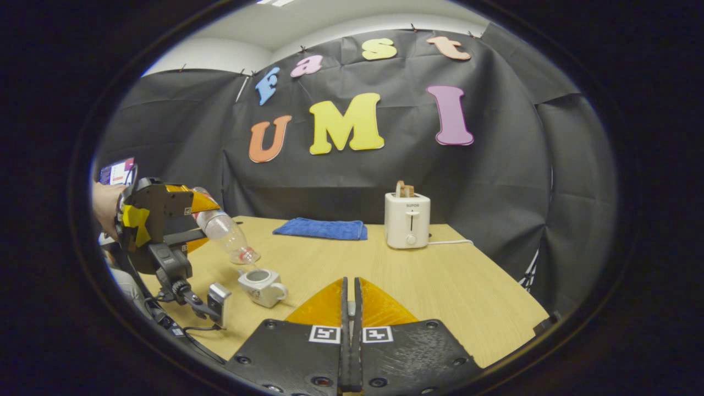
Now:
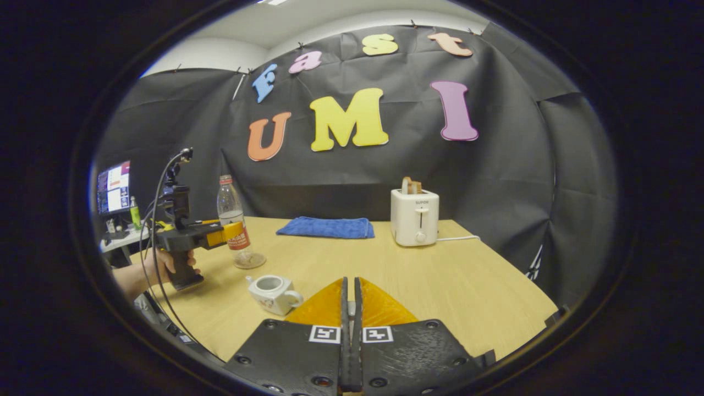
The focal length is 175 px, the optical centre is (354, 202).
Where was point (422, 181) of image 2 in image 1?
[416, 185]
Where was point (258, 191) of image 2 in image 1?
[258, 191]
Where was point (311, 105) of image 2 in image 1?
[311, 109]
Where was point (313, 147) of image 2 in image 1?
[312, 150]
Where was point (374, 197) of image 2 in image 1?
[370, 200]
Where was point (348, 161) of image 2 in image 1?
[345, 164]
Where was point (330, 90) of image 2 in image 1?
[330, 94]
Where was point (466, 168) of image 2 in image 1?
[461, 172]
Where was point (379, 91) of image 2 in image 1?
[377, 96]
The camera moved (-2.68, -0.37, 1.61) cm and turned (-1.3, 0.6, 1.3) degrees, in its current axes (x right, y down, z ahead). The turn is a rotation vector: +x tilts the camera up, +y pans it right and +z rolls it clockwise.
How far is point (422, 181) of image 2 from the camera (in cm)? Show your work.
In image 1: (416, 185)
Lens distortion: small
With the camera's turn undone = (416, 185) rotated by (1.3, -0.6, -1.3) degrees = (414, 180)
Parallax in x = 414 − 422 = -8 px, too small to triangulate
Depth by eye ≈ 63.6 cm
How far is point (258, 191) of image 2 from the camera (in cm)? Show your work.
In image 1: (258, 191)
Lens distortion: too large to triangulate
Depth by eye ≈ 87.9 cm
